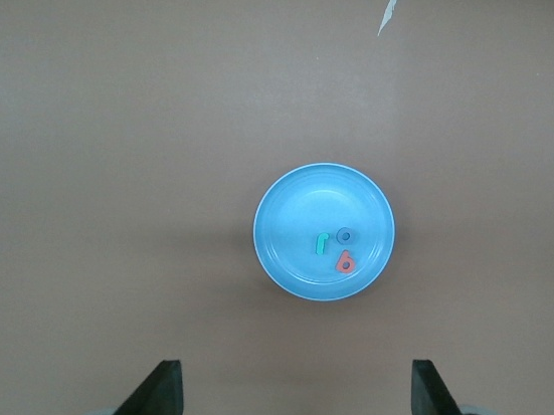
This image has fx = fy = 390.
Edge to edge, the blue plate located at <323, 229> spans 20 centimeters.
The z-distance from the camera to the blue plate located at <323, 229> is 57 centimeters.
